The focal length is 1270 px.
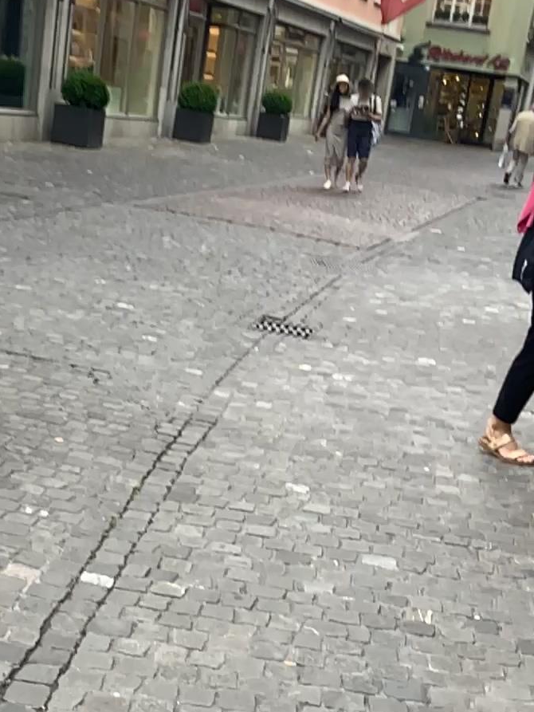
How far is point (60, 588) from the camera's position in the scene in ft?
11.0

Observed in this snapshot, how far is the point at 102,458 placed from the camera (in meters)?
4.58

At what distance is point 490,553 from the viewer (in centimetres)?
412

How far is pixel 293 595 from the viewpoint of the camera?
3.55m

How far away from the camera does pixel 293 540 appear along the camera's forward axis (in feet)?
13.1

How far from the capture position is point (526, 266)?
507cm
